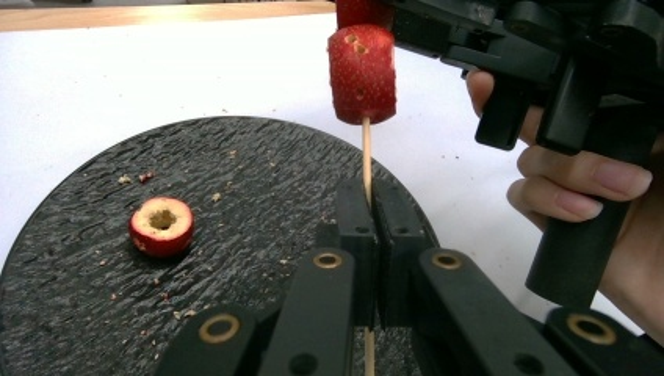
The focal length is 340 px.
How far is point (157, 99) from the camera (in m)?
0.270
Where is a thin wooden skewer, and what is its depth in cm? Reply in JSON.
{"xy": [367, 130], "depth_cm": 10.3}
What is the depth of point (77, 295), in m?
0.144
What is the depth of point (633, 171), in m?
0.114
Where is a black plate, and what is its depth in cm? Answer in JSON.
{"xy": [93, 298], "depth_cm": 14.5}
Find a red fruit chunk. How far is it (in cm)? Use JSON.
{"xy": [360, 44], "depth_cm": 9.3}
